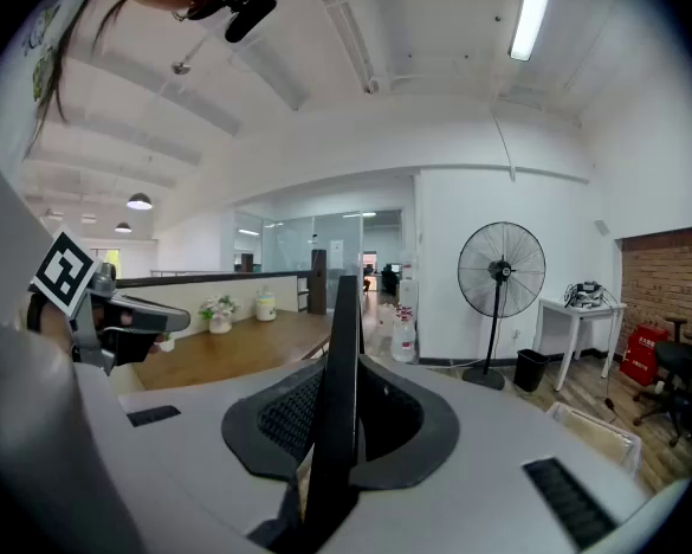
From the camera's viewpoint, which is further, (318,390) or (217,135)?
(217,135)

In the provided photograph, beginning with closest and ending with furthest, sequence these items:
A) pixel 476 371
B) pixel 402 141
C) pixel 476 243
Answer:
1. pixel 476 243
2. pixel 476 371
3. pixel 402 141

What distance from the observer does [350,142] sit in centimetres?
188.5

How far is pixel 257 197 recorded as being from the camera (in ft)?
8.593

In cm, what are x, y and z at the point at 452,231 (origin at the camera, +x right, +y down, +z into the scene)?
(106.5, -45.0, 159.5)

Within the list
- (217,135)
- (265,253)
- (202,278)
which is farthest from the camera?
(265,253)

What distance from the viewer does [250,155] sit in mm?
2513

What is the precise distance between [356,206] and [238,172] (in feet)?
8.214

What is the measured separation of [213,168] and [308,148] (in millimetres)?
2463

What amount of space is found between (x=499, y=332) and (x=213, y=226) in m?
4.782

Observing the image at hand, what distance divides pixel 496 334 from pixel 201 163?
6.047 m

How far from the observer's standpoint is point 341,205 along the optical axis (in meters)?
3.929

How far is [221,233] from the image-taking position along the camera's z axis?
3139 millimetres

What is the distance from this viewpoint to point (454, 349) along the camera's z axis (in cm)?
163.3

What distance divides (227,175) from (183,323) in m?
3.826

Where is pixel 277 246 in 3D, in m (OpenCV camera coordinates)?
(-1.909, -0.833, 4.724)

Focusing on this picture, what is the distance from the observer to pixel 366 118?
1785mm

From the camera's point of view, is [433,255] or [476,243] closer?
[476,243]

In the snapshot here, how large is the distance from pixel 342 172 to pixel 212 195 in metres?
2.870

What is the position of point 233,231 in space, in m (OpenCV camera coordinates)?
(-2.426, -0.969, 3.398)

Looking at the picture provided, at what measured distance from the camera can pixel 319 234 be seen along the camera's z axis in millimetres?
4331

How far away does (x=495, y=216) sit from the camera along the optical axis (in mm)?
1417
